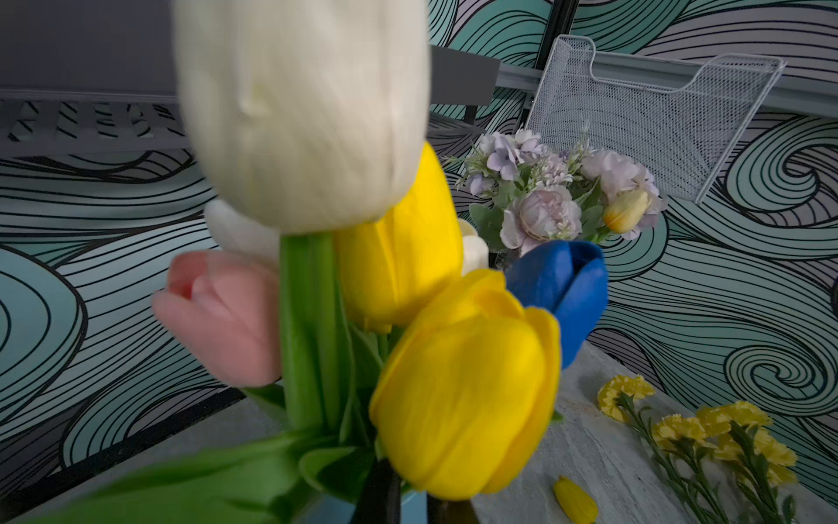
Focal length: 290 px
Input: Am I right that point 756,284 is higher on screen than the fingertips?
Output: Yes.
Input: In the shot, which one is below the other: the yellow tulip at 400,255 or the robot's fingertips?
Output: In the shot, the robot's fingertips are below the yellow tulip at 400,255.
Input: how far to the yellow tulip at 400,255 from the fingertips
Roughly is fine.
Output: Close to 6 cm.
